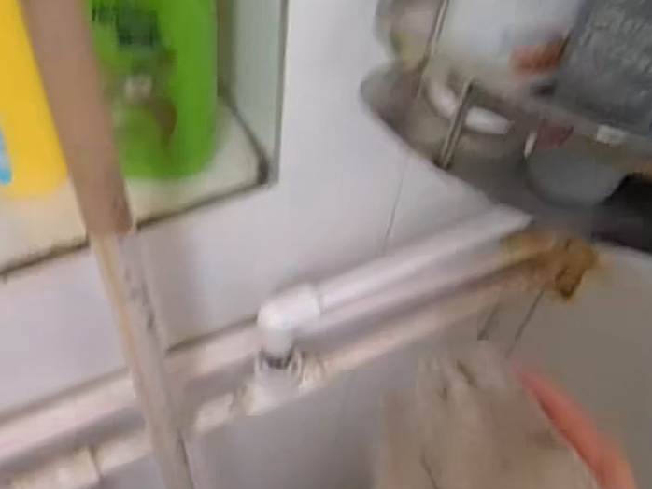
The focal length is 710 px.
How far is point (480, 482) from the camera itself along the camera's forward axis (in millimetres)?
340

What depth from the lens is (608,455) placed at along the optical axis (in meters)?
0.352

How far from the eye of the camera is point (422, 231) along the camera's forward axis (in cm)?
58.6

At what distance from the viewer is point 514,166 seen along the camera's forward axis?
385 mm

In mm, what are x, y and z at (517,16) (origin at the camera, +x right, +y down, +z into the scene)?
(84, -103, 358)

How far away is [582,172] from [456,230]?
0.219 m

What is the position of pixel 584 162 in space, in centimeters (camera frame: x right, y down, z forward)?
(12.0, -3.7, 37.3)

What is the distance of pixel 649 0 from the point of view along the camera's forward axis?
0.310 meters

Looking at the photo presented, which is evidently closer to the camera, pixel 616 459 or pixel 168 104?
pixel 616 459

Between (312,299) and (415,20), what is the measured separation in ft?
0.645

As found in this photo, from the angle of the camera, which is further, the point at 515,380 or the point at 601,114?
the point at 515,380

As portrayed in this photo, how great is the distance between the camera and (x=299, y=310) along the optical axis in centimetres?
52.0

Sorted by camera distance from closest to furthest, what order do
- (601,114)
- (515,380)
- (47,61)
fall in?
1. (47,61)
2. (601,114)
3. (515,380)

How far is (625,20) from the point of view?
12.51 inches

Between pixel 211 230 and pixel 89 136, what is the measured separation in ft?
0.604

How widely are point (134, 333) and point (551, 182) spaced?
0.769 ft

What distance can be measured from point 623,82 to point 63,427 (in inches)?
16.71

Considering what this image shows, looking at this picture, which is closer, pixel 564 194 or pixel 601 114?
pixel 601 114

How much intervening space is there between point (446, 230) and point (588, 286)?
151 mm

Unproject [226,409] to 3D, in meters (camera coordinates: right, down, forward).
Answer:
(-0.083, 0.138, 0.577)

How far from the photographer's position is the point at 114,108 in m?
0.404

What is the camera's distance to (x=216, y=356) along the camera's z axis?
1.809 feet

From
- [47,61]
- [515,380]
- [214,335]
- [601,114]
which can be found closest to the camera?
[47,61]
